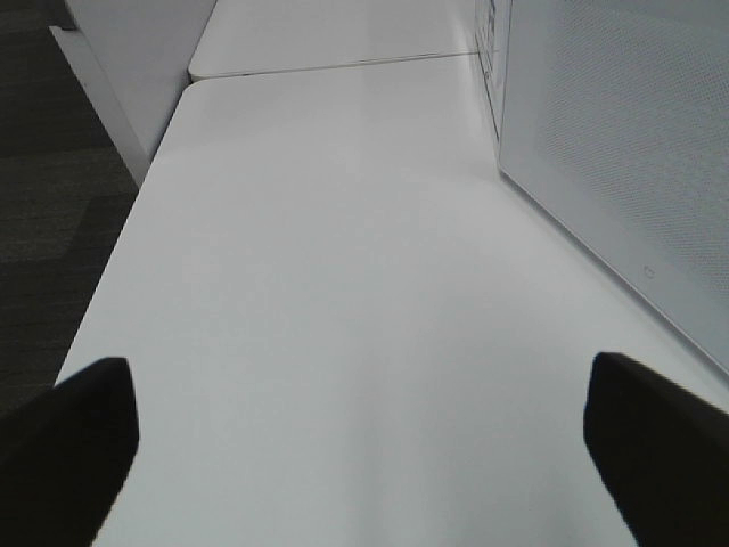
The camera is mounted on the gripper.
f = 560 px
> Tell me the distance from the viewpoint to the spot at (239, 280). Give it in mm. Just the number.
477
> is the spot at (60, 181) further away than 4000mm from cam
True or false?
false
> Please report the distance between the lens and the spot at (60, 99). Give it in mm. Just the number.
2078
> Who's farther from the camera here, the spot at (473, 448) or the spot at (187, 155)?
spot at (187, 155)
